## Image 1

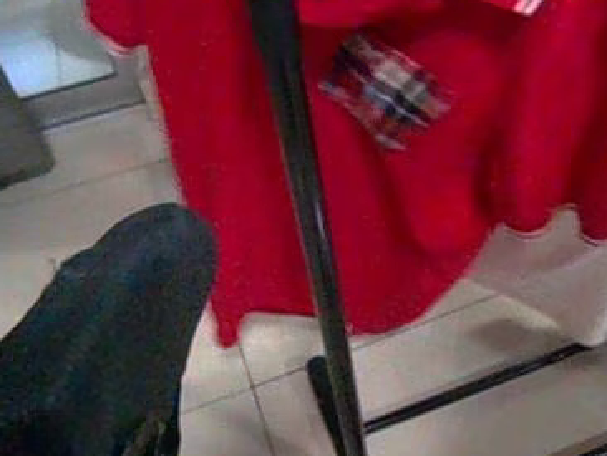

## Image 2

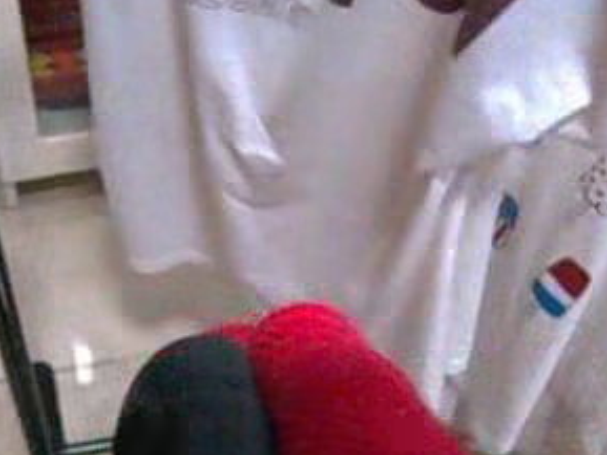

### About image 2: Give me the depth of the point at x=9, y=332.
The range from the camera to the point at x=9, y=332 is 0.603 m.

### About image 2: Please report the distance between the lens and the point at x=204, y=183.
Measured from the camera, the point at x=204, y=183 is 0.627 m away.

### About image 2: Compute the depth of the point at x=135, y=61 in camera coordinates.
The photo places the point at x=135, y=61 at a depth of 0.581 m.

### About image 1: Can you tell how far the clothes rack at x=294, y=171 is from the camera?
From where the picture was taken, the clothes rack at x=294, y=171 is about 0.418 m away.

